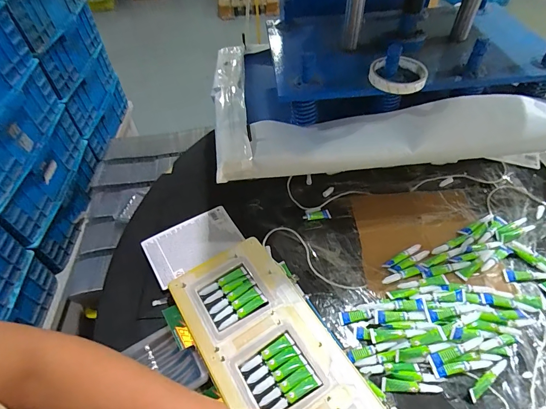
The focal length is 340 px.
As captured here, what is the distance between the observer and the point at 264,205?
689 millimetres

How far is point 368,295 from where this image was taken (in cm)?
55.4

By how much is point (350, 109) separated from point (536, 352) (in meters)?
0.459

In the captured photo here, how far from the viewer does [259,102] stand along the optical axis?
23.88 inches

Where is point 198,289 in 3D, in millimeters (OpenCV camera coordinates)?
(-121, 138, 545)

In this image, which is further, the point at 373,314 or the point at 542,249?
the point at 542,249

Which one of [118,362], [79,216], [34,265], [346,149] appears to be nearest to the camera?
[118,362]

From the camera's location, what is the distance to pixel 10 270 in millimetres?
666

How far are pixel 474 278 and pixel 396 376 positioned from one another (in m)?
0.213

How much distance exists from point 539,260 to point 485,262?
0.318ft

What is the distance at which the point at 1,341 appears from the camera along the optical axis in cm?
30.3

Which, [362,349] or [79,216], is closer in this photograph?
[362,349]

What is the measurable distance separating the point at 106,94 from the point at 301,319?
3.187 ft

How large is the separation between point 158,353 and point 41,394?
0.202 meters

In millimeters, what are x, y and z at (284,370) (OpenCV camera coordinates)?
(16, 230, 464)

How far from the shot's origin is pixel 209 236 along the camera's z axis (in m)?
0.639

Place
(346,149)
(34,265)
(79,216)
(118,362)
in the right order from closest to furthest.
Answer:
(118,362)
(346,149)
(34,265)
(79,216)

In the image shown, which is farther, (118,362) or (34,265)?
(34,265)

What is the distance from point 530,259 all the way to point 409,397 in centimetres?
32.7

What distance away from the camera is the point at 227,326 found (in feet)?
1.658

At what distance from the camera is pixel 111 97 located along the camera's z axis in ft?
3.634

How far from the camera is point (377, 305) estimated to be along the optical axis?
20.85 inches

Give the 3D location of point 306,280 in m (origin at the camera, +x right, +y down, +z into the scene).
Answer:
(0.057, 0.132, 0.581)
